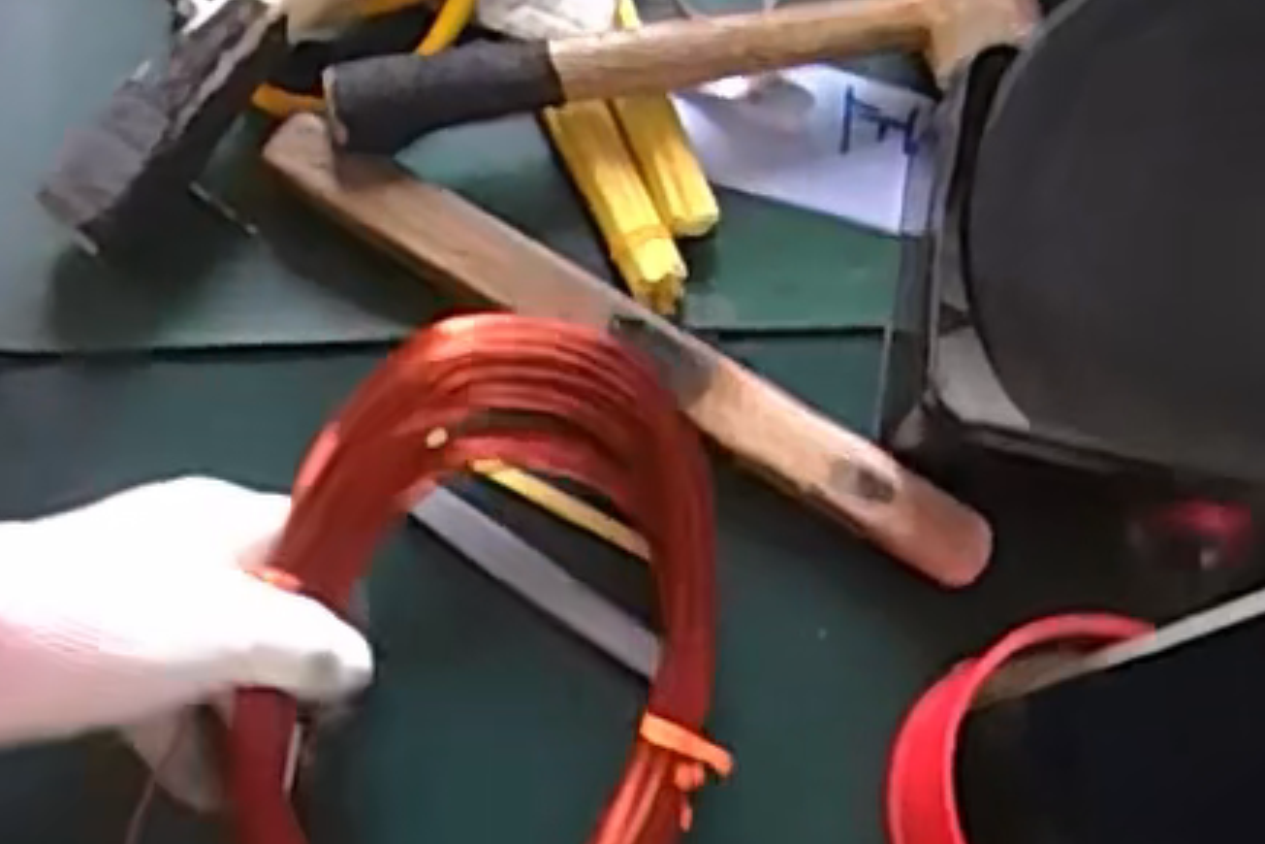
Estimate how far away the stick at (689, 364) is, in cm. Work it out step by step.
Edges: (269, 136), (986, 561)
Real span ≈ 29.0 cm
Apparent span = √((986 - 269)² + (561 - 136)²) = 833 px
Focal length ≈ 1640 px
Depth = focal length · real span / apparent span = 1640 · 29.0 / 833 = 57.1 cm
